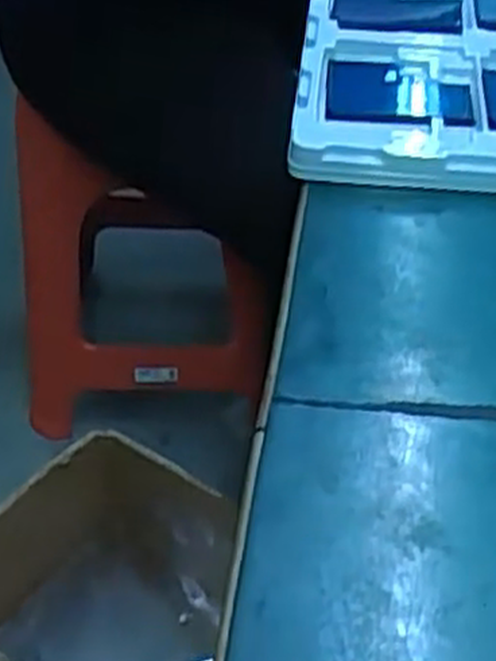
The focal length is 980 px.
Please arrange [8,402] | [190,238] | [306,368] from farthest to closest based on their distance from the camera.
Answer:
[190,238] → [8,402] → [306,368]

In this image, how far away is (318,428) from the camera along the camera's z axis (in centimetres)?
42.8

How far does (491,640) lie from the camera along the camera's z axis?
0.348 metres

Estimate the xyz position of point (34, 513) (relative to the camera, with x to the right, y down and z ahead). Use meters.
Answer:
(-0.191, 0.165, 0.884)

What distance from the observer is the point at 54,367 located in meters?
1.318

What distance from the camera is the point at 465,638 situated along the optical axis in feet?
1.145

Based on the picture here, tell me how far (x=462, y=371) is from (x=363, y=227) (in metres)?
0.122

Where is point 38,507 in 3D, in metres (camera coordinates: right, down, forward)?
(-0.187, 0.160, 0.884)

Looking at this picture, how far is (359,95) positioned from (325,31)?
0.183 ft

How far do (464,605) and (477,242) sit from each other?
226 mm

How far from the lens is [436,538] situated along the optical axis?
38.2 centimetres

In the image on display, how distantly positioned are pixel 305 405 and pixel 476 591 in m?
0.118

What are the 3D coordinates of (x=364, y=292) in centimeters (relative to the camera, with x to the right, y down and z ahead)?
(5.8, -1.9, 48.9)

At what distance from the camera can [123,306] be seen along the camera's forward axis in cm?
163.5

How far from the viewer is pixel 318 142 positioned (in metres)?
0.562

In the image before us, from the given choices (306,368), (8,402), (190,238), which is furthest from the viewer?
(190,238)

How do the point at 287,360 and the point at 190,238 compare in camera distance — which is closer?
the point at 287,360

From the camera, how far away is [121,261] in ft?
5.242

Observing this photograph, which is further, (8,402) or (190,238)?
(190,238)

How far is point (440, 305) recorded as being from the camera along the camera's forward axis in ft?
1.577

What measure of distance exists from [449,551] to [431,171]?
24.7cm
